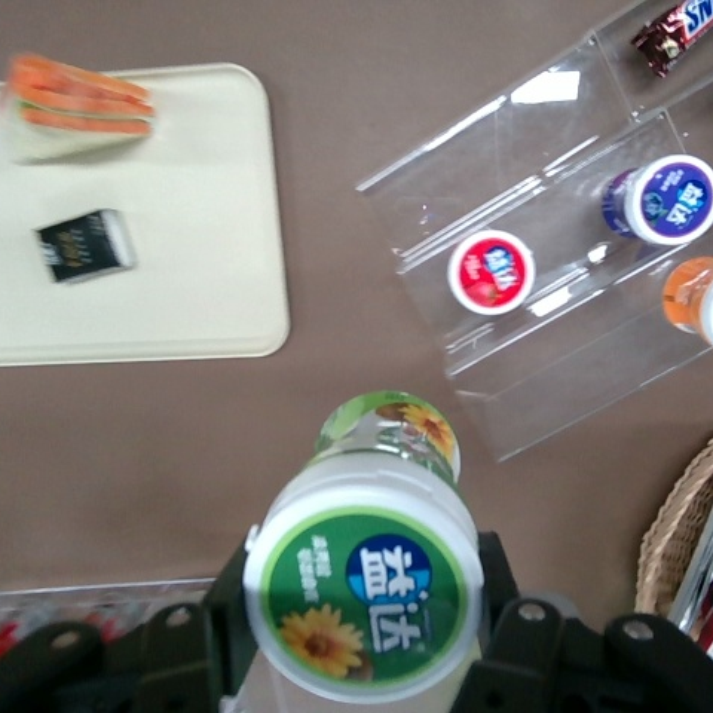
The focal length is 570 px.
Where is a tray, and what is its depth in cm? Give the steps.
Pixel: (196, 195)
Endpoints: (100, 73), (111, 361)
Size in the image = √((111 - 100)² + (361 - 73)²) = 288 px
Real size ≈ 26.7 cm
Distance = focal length × real size / size in the image = 570 × 26.7 / 288 = 52.8 cm
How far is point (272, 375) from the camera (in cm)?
57.5
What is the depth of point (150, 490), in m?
0.612
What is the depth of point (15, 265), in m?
0.565
